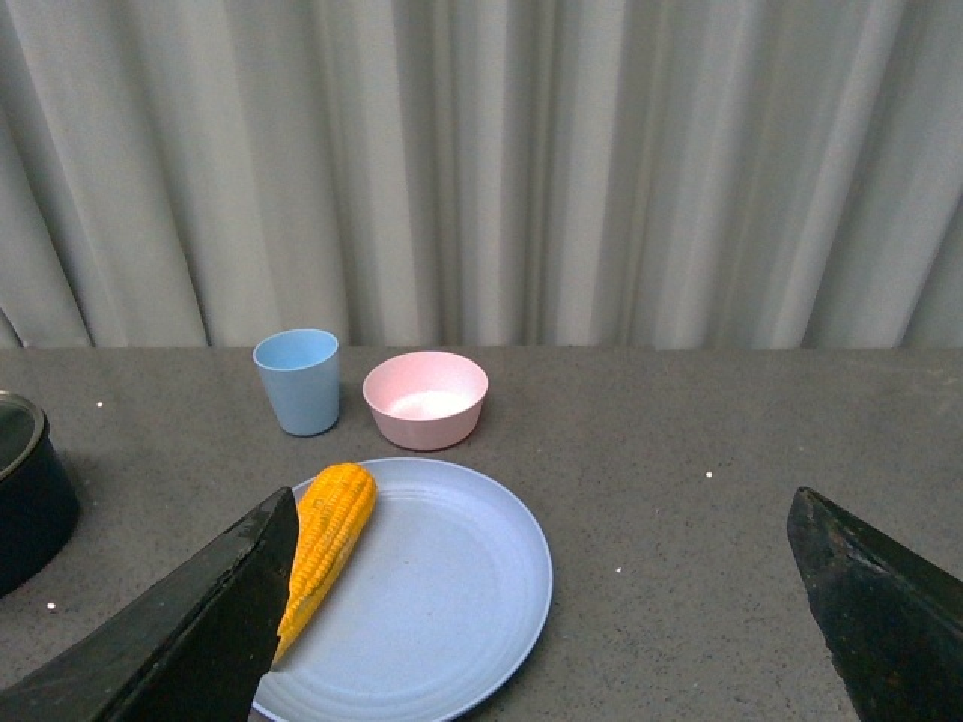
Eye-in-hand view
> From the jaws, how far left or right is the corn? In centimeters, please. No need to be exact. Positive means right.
-11
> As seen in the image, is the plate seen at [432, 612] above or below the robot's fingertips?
below
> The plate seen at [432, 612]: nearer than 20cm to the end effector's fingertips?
no
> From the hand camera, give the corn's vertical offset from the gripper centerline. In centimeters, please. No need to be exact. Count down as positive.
+23
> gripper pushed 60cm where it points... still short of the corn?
no
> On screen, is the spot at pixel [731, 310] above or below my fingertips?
above
